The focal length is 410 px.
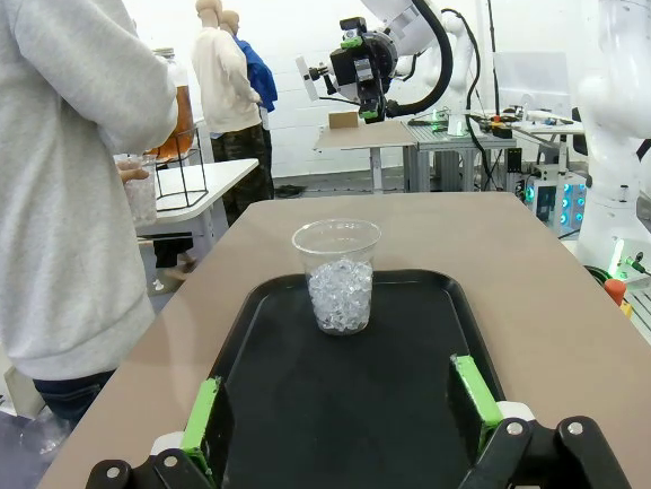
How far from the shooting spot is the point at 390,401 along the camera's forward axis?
0.339 meters

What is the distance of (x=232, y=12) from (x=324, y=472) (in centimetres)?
265.3

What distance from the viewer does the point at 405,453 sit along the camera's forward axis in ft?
0.931

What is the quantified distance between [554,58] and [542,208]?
103.1 centimetres

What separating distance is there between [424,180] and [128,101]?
236.6 centimetres

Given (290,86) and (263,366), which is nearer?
(263,366)

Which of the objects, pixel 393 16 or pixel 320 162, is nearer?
pixel 393 16

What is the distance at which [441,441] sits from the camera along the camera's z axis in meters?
0.290

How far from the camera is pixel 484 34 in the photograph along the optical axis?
3.458 metres

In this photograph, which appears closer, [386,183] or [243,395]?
[243,395]

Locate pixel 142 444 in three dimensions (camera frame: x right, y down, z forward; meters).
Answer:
(-0.162, 0.173, 0.304)

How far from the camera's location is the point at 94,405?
0.347 metres

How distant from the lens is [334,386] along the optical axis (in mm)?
362

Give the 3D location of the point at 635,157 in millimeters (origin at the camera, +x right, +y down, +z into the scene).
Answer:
(586, -173, 604)

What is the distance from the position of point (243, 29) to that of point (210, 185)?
3.190 metres

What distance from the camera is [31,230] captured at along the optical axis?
0.379 meters

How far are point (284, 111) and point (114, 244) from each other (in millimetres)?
3680

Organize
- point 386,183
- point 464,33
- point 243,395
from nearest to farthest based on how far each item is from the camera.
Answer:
point 243,395
point 464,33
point 386,183

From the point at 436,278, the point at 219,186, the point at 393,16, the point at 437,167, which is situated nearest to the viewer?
the point at 436,278

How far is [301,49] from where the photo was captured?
3631 millimetres

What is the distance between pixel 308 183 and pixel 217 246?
3540mm

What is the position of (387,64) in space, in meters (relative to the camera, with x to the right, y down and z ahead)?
(0.090, -0.268, 0.564)

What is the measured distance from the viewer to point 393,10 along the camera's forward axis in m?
0.618
